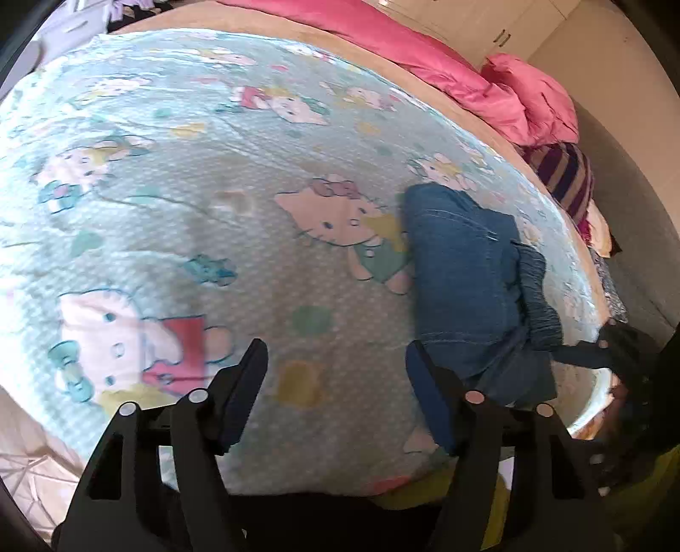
Work out how far the spot at (221, 350) is from the camera's viewpoint. I need it in mm. Reply in plain English.
=> Looking through the camera, the spot at (221, 350) is about 122 millimeters away.
what is distance between the spot at (446, 322) and the spot at (486, 475)
I need it in mm. Reply in plain English.
=> A straight line from the spot at (446, 322) to the spot at (486, 475) would be 124 millimeters long.
The spot at (486, 475) and the spot at (200, 122): which is further from the camera? Reply in plain English.
=> When the spot at (486, 475) and the spot at (200, 122) are compared by camera distance, the farther is the spot at (200, 122).
the spot at (278, 479) or the spot at (551, 182) nearer to camera
Reply in plain English.
=> Of the spot at (551, 182) and the spot at (278, 479), the one nearer the lens is the spot at (278, 479).
How much farther than the spot at (291, 349) is the spot at (446, 322) from the camera in mm? Reply in plain English.
=> The spot at (446, 322) is more remote from the camera than the spot at (291, 349) by 22 millimeters.
Please give distance of the spot at (551, 182) from the spot at (278, 479). I need it in mm. Reply in plain English.
=> The estimated distance from the spot at (278, 479) to the spot at (551, 182) is 1193 millimeters.
